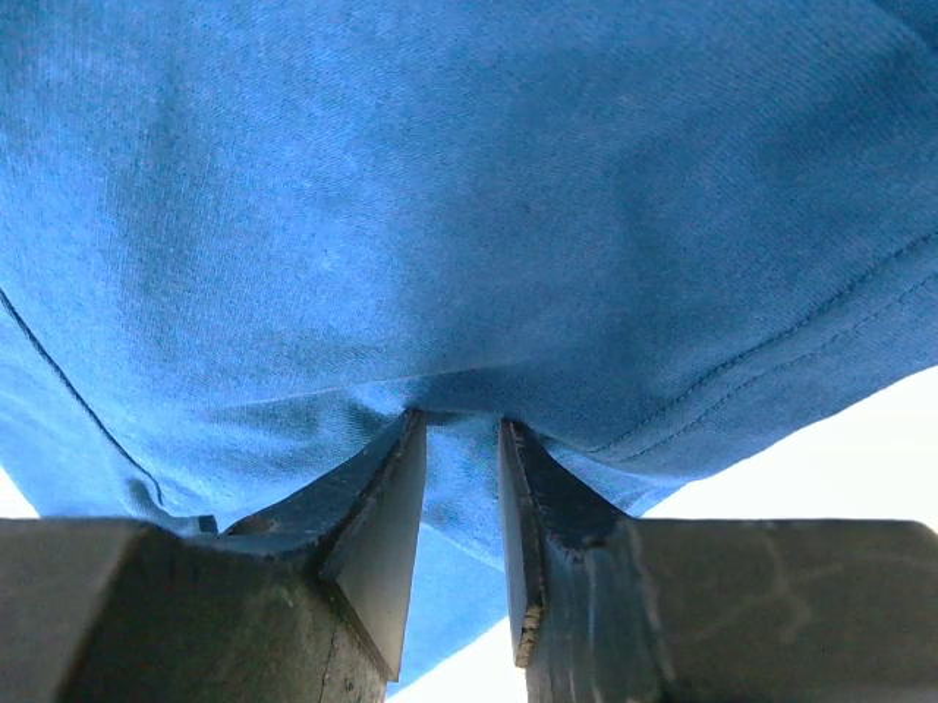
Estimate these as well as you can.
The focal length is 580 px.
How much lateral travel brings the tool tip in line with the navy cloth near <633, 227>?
It's 34 millimetres right.

